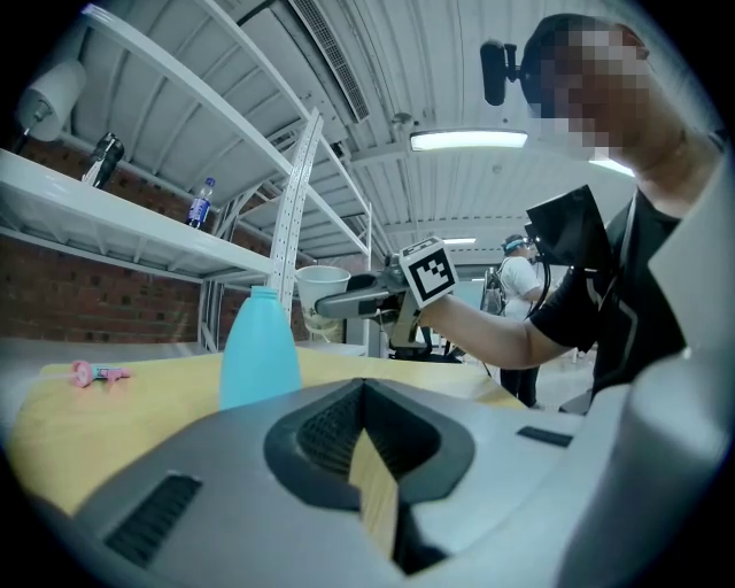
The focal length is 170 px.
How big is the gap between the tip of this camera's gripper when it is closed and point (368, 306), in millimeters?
112

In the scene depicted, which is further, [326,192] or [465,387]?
[326,192]

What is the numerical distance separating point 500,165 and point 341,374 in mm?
3056

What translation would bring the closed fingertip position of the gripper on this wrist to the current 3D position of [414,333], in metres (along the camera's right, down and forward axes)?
(0.065, 0.009, 0.149)

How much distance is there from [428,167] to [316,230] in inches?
78.38

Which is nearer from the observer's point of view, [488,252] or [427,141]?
[427,141]

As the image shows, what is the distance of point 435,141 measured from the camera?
126.8 cm

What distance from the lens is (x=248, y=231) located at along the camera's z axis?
103.5cm

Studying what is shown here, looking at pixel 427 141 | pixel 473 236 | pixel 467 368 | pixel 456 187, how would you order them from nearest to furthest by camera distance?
1. pixel 467 368
2. pixel 427 141
3. pixel 456 187
4. pixel 473 236

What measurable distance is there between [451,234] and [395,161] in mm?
2556

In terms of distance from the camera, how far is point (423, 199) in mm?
2731

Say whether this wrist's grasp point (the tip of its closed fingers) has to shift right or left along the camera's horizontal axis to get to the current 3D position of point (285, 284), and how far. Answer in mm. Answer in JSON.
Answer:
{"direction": "left", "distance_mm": 306}

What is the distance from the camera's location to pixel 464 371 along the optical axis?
0.34 metres

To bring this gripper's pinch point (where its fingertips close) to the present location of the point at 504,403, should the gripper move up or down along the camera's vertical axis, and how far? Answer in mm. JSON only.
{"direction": "down", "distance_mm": 103}

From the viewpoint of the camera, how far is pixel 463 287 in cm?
482.7

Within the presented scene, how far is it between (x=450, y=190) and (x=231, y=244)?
10.068ft

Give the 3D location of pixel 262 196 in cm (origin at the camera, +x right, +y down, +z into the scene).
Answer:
(-56.5, -52.5, 78.6)

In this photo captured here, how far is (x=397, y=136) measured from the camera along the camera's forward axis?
5.139ft

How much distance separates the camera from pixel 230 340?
0.12 metres

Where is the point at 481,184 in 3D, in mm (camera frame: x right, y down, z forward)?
(1801, -1718, 2162)

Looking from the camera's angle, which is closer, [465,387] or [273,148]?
[465,387]

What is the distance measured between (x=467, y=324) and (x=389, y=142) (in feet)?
7.75

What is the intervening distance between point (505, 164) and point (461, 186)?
29.89 inches

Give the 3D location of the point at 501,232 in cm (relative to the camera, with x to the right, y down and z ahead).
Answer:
(328.4, -149.5, 349.1)

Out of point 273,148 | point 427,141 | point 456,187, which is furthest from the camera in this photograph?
point 456,187

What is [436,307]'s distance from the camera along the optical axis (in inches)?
10.48

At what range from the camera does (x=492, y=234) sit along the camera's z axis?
3.66m
